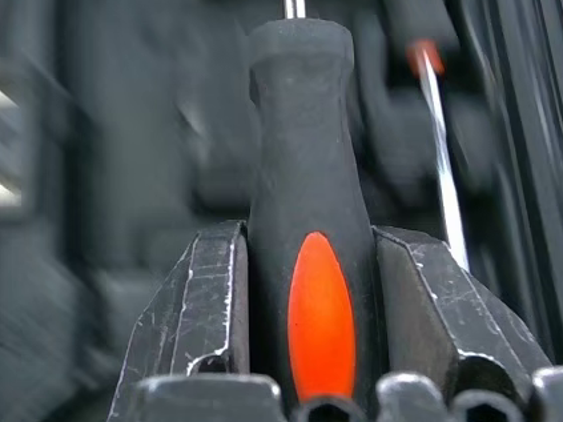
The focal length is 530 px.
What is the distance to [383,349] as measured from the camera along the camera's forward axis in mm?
82

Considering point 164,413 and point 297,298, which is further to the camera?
point 297,298

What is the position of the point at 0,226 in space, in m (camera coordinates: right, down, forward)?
(-0.063, 0.004, 0.116)

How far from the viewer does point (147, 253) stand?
132 mm

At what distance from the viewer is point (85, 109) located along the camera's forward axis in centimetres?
14.4

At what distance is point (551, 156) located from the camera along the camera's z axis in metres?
0.12

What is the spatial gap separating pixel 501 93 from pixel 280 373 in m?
0.10

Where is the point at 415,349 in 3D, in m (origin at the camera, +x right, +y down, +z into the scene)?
(0.018, 0.019, 0.070)

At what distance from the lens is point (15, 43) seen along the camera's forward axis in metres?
0.13

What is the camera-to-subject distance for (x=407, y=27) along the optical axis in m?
0.14

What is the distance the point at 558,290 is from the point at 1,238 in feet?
0.41

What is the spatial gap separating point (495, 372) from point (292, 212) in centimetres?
4.0

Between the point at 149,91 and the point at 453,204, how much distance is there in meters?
0.09

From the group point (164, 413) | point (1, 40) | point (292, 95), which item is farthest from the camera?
point (1, 40)

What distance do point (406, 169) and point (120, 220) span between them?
74 mm

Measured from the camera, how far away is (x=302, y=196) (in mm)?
87

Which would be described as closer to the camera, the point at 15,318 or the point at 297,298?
the point at 297,298

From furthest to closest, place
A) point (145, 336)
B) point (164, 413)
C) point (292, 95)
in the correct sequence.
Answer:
point (292, 95)
point (145, 336)
point (164, 413)

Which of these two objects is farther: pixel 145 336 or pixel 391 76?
pixel 391 76

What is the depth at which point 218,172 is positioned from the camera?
0.14 metres

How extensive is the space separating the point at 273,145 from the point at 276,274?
0.02m

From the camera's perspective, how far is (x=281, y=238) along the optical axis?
8.5 cm

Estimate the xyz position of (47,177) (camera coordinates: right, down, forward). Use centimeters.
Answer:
(-5.8, -0.8, 12.8)
